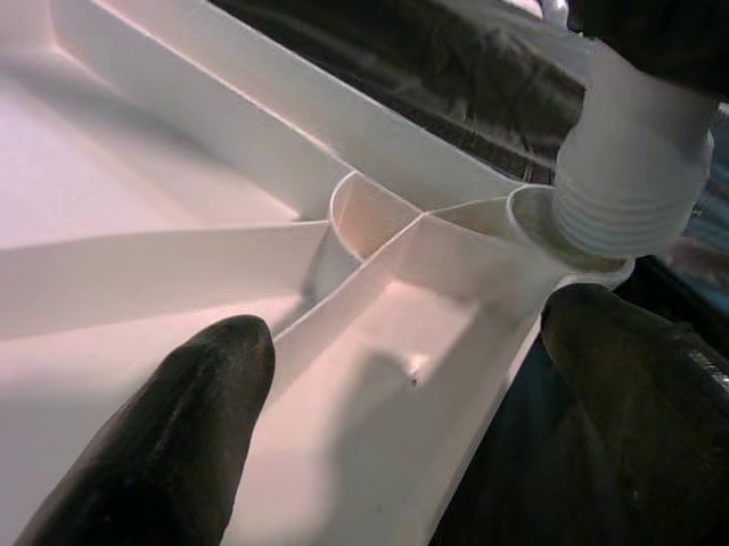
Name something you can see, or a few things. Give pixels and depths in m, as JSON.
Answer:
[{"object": "corner socket", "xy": [547, 234], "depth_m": 0.171}]

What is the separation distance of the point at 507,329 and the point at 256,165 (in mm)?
128

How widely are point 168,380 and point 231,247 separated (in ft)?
0.273

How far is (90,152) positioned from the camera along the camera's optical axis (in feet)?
0.628

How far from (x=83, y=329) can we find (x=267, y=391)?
2.89 inches

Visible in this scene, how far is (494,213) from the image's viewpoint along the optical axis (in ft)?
0.575

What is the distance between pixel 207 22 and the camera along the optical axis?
235mm

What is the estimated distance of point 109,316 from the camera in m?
0.138

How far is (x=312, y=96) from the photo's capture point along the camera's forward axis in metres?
0.231

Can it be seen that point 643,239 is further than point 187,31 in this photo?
No

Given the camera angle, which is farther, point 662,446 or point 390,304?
point 390,304

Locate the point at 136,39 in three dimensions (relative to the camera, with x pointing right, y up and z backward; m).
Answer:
(-0.114, 0.113, -0.219)

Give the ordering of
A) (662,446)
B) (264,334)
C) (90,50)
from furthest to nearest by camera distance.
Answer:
(90,50) → (264,334) → (662,446)

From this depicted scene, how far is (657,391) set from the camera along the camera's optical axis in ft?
0.226

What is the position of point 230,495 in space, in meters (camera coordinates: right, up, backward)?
(-0.024, -0.038, -0.077)

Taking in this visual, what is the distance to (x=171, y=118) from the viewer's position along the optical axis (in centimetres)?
21.7

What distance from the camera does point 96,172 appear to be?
18.5 cm

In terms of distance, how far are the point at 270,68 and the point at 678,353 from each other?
0.225 metres
